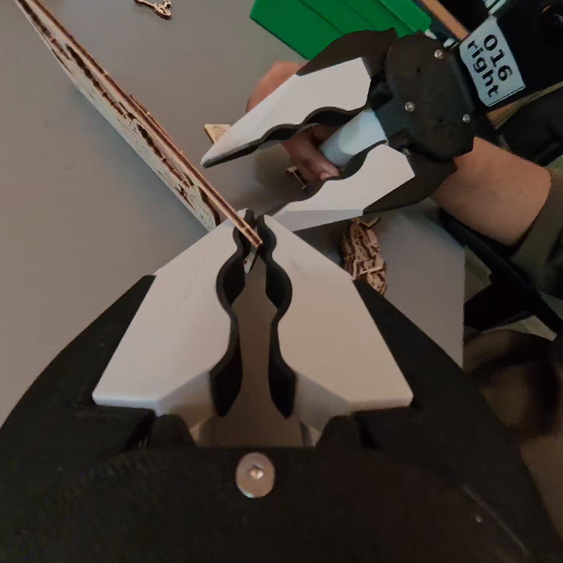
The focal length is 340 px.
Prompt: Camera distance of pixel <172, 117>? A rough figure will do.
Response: 0.23 m

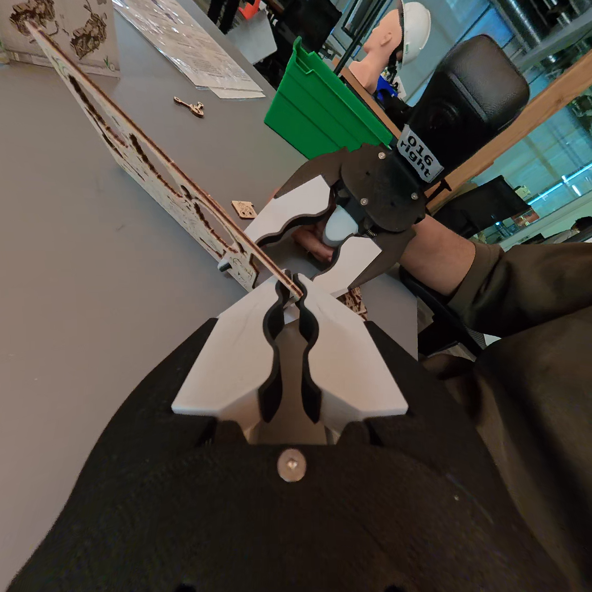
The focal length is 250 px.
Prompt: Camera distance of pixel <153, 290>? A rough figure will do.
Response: 0.16 m

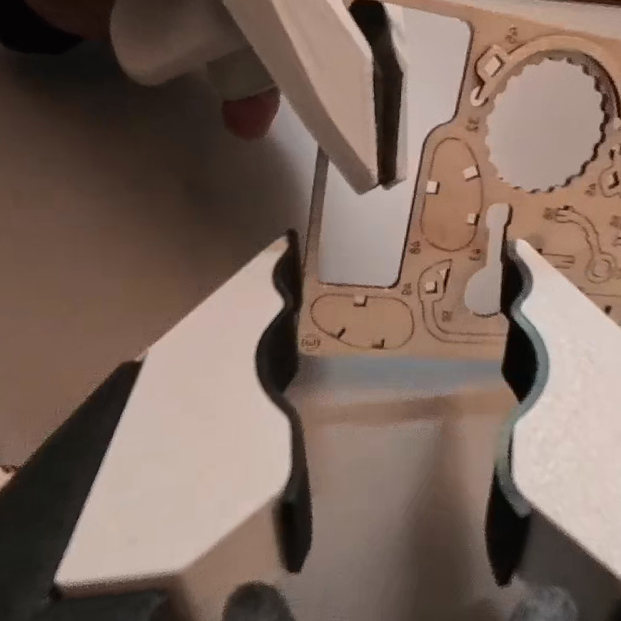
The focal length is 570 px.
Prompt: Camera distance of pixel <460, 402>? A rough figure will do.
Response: 0.17 m

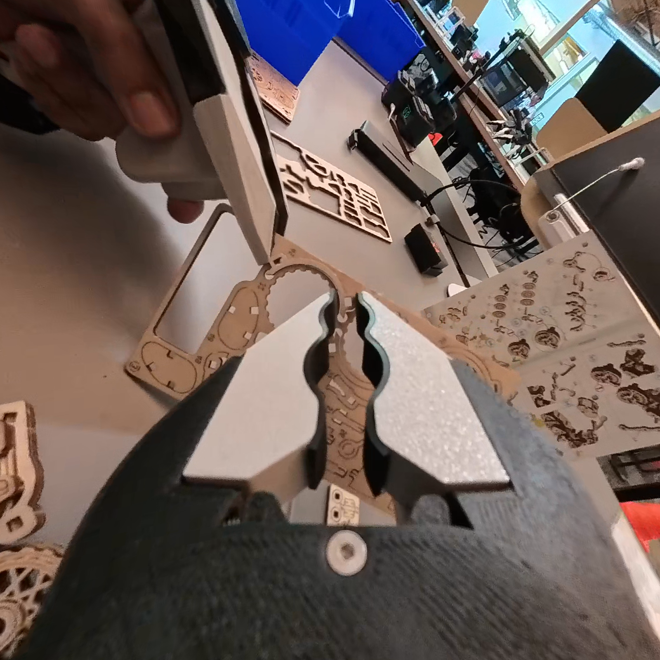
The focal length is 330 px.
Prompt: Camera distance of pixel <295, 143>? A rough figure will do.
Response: 0.36 m

